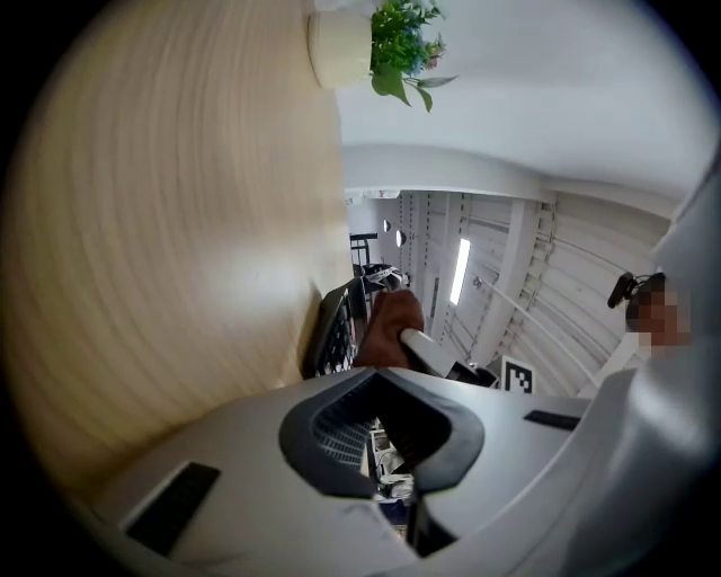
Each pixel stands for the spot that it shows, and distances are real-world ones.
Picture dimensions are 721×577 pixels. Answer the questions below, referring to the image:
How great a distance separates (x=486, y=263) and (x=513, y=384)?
3.189 metres

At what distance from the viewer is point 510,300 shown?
5.932 ft

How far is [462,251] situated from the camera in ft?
8.284

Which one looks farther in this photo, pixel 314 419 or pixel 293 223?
pixel 293 223

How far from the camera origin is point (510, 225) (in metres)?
1.717

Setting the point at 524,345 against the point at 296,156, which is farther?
the point at 524,345

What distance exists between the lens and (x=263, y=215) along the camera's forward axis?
7.9cm

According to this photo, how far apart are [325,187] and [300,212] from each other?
137 millimetres

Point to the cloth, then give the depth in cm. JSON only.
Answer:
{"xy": [388, 327], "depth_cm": 20.0}

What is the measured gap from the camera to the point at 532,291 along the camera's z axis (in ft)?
5.908

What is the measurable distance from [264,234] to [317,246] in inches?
4.38

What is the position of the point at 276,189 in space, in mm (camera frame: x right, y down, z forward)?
(-63, -60, 93)

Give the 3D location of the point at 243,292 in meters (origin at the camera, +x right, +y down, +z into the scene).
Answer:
(-0.057, 0.004, 0.063)

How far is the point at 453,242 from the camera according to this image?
3497 mm

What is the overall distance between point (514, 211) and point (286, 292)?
2.454m

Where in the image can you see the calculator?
(332, 331)

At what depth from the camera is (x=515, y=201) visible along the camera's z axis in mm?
1553

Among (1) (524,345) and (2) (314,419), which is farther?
(1) (524,345)

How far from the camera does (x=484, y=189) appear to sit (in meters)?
1.143
